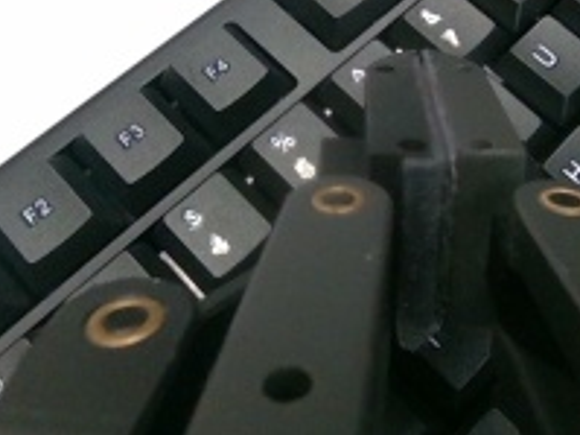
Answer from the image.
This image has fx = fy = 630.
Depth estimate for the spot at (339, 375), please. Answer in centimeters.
5.4 centimeters
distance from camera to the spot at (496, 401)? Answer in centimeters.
9.5 centimeters
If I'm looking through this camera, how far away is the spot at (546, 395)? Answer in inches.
2.8 inches
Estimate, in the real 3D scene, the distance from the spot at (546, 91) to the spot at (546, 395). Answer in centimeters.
6.0 centimeters
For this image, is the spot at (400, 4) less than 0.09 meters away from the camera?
nope
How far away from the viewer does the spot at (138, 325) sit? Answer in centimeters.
6.6 centimeters
